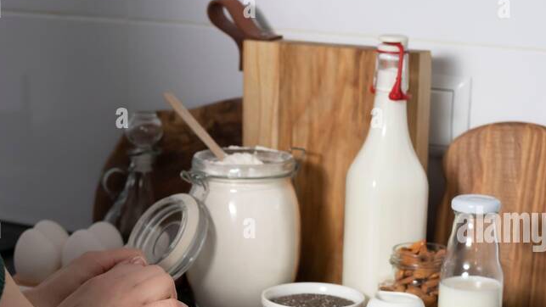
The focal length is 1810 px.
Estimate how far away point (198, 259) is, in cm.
177.0
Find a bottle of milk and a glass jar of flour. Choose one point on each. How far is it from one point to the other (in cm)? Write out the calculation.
Bottle of milk: pixel (384, 179), depth ≈ 171.2 cm
Glass jar of flour: pixel (227, 230), depth ≈ 175.6 cm
Offset in the image plane ≈ 15.2 cm
Depth offset = 175.6 - 171.2 = 4.4 cm
Straight-line distance = sqrt(offset in the image plane^2 + depth offset^2) = sqrt(15.2^2 + 4.4^2) = 15.8 cm
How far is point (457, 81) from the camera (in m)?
1.769
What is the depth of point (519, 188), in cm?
173.3
